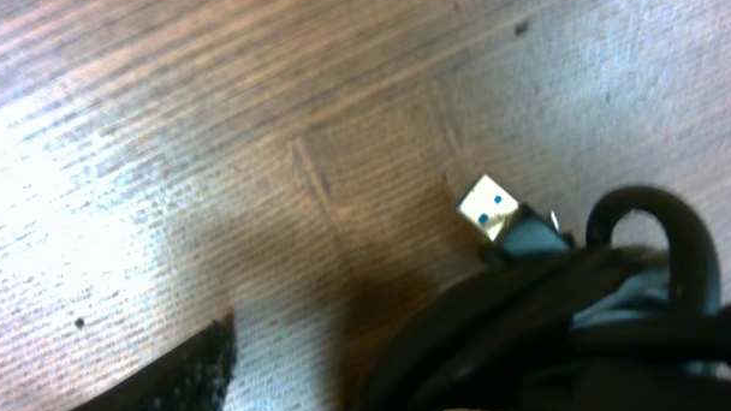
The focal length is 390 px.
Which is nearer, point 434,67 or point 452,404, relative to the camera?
point 452,404

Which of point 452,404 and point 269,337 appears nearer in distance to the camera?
point 452,404

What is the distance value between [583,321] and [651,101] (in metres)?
0.077

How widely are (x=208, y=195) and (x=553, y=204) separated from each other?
92 millimetres

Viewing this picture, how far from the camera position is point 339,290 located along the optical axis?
0.102 metres

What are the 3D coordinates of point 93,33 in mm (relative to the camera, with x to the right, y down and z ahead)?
(-58, -37, 83)

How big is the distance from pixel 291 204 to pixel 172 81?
0.126 feet

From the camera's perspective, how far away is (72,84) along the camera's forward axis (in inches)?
3.32

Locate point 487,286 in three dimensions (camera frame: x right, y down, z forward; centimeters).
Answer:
(2.6, 1.8, 8.4)

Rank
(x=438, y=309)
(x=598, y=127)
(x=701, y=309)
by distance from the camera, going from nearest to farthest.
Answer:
(x=701, y=309), (x=438, y=309), (x=598, y=127)

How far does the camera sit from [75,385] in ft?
0.310

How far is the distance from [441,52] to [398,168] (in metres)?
0.031

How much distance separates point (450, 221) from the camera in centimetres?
10.4

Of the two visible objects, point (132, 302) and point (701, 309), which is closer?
point (701, 309)

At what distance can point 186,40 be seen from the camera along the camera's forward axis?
8.7 cm

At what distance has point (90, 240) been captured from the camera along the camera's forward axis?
9.0cm

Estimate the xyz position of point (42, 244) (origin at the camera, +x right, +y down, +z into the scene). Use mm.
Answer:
(-73, 9, 88)

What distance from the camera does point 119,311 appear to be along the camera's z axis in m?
0.094

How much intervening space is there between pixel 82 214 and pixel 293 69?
5.9 cm

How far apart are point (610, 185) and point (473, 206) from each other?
4.3 cm

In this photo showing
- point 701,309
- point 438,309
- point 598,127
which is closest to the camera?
point 701,309

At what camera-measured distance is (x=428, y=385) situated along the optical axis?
7.6 centimetres

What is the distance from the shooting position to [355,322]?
10.4 centimetres
